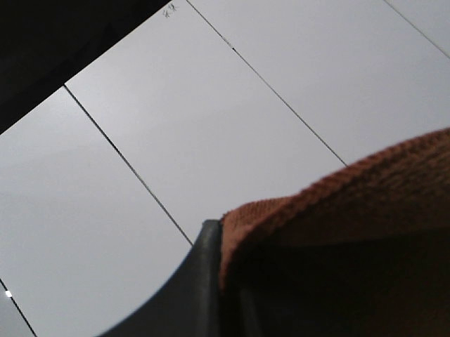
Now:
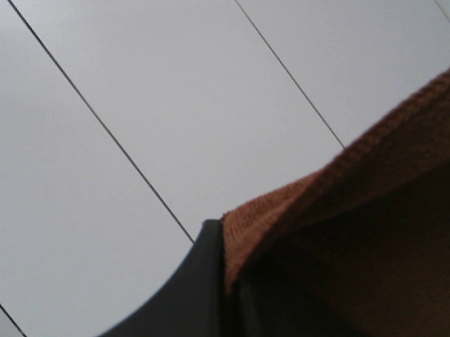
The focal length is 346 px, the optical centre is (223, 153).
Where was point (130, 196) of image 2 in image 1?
hidden
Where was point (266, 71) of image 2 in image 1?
[320, 164]
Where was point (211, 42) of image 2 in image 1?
[266, 143]
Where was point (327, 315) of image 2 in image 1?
on the gripper
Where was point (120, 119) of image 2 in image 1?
[192, 220]
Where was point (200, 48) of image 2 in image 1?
[258, 150]
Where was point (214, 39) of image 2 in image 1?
[269, 140]
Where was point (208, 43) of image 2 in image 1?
[264, 145]
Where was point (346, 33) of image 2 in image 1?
[391, 122]
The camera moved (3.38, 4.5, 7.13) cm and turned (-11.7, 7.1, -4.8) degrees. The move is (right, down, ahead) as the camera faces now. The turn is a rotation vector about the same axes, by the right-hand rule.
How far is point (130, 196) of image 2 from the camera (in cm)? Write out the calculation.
Match in image 1: hidden, so can't triangulate
Depth by eye ≈ 65.1 cm
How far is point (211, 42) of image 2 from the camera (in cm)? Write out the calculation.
Match in image 1: (266, 143)
Lens distortion: small
Without the rotation = (266, 143) rotated by (11.7, -7.1, 4.8) degrees = (227, 73)
Disparity in y = 73 - 42 = 31 px
Pixels from centre = 73 - 153 = -80 px
Depth = (focal length × move down - pixels from centre × move ahead) / disparity = (346 × 4.5 - (-80) × 7.13) / 31 = (1557 - (-570.4)) / 31 = 2127.4 / 31 = 68.6 cm
